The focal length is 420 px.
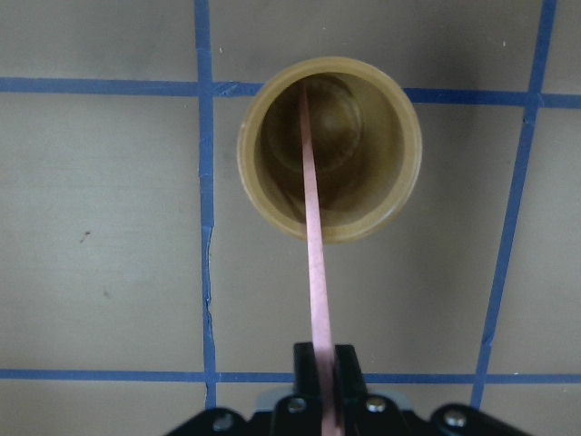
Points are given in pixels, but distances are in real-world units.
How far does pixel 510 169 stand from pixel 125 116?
28.9cm

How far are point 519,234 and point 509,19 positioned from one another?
0.528ft

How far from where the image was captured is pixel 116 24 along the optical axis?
0.938ft

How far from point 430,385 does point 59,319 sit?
324 millimetres

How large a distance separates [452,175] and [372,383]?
0.634ft

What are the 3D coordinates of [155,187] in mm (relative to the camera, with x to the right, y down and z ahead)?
(-103, -23, 319)

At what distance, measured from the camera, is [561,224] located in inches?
13.20

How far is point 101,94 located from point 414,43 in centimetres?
22.3

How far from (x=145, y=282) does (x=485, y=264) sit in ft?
0.904

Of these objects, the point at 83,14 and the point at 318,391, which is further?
the point at 83,14

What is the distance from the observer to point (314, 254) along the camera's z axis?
0.178 m

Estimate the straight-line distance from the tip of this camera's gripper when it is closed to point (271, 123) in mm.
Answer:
172

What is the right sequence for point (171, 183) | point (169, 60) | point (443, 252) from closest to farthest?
point (169, 60), point (171, 183), point (443, 252)

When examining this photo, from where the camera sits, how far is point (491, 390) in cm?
37.9

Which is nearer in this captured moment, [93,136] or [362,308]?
[93,136]

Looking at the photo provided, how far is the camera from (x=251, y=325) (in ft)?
1.162

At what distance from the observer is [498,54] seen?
0.297 metres

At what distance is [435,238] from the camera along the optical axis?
1.102 feet

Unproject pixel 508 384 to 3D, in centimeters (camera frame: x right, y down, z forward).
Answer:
(19.4, 15.0, 37.8)

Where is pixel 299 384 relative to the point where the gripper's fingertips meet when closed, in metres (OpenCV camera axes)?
(-0.010, -0.007, -0.032)

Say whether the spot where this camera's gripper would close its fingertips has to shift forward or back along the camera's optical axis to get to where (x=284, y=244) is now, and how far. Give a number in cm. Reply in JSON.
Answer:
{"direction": "forward", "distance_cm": 17.4}

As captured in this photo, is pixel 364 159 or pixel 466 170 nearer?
pixel 364 159

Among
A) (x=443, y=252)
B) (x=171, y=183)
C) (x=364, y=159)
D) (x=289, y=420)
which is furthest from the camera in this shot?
(x=443, y=252)

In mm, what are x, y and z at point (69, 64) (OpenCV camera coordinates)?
(-155, -107, 292)

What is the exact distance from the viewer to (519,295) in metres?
0.353

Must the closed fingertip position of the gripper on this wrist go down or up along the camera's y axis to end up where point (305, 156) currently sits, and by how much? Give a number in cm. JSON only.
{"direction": "up", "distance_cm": 9.1}

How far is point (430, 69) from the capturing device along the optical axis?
29.9 cm
